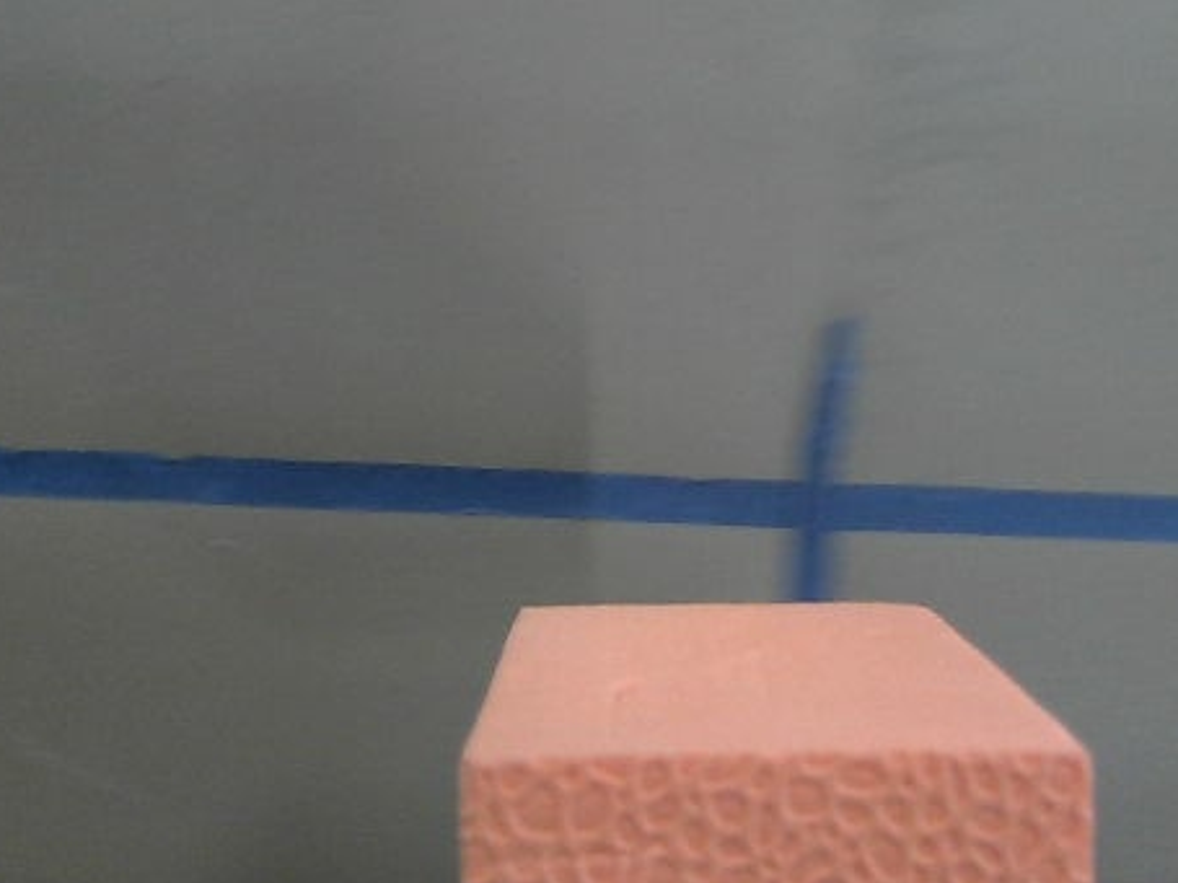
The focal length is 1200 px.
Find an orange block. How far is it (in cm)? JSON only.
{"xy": [695, 744], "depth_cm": 11.6}
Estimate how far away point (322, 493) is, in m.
0.25
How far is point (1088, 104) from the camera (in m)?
0.26
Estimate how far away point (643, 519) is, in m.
0.25
